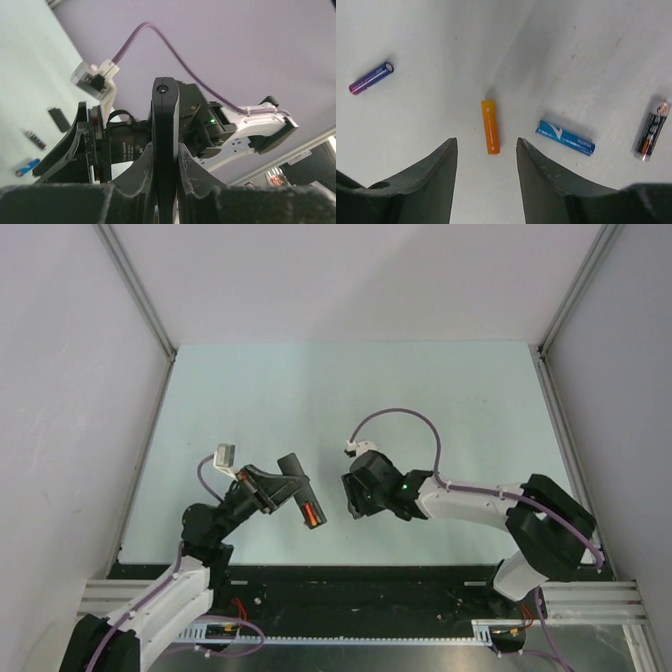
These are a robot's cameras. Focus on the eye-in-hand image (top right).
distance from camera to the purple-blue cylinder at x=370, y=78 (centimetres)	19
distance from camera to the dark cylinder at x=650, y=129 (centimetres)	15
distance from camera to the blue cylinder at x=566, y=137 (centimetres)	16
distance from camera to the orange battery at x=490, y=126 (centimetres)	17
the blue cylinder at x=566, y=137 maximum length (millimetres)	43
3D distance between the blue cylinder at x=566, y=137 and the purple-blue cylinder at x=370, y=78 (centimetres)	16
